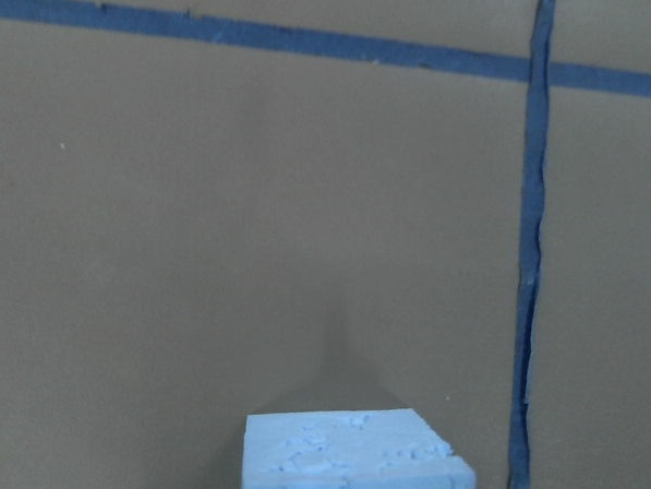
i need the depth for point [402, 385]
[cm] Use a full sentence. Point [402, 385] lies at roughly 19.4cm from the camera.
Along the viewing direction, how far away is point [577, 358]? [cm] Use a full sentence. The depth of point [577, 358] is 20.4cm.
Depth of point [229, 412] from the viewer? [cm] Use a full sentence. From where the picture was taken, point [229, 412] is about 18.6cm away.
